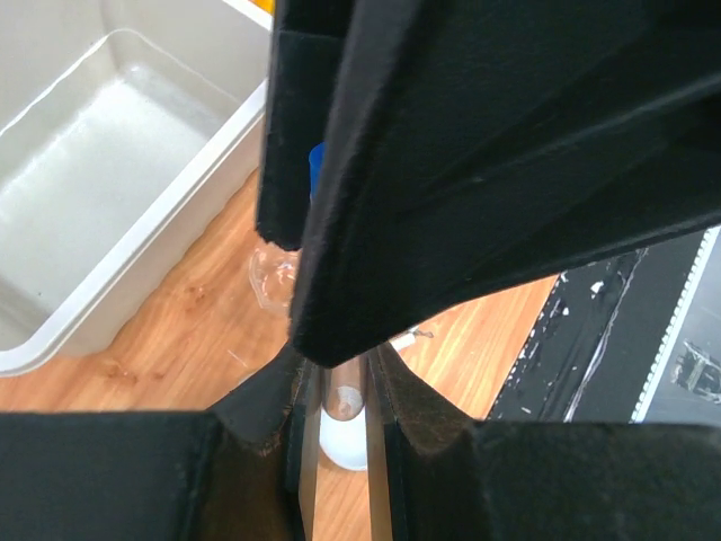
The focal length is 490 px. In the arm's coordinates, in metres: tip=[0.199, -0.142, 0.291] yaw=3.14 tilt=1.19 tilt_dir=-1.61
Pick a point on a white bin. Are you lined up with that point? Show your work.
White bin: at (61, 113)
Where the gripper would land if lowered straight down: (344, 336)
Gap right in the image ≈ -0.241 m
Gap up in the image ≈ 0.241 m
Image right, in the arm's axes = (cos(yaw), sin(yaw)) = (cos(3.14), sin(3.14)) = (-1.000, 0.002)
Image up, in the arm's axes = (-sin(yaw), cos(yaw)) = (-0.002, -1.000)
Move = gap right × image right + gap up × image up = -0.241 × (-1.000, 0.002) + 0.241 × (-0.002, -1.000) = (0.241, -0.241) m
Target = tip + move = (0.199, -0.142) + (0.241, -0.241) = (0.440, -0.383) m
Length of the move = √(0.241² + (-0.241)²) = 0.341 m
Lined up (within 0.02 m)? 0.341 ≥ 0.02, so no
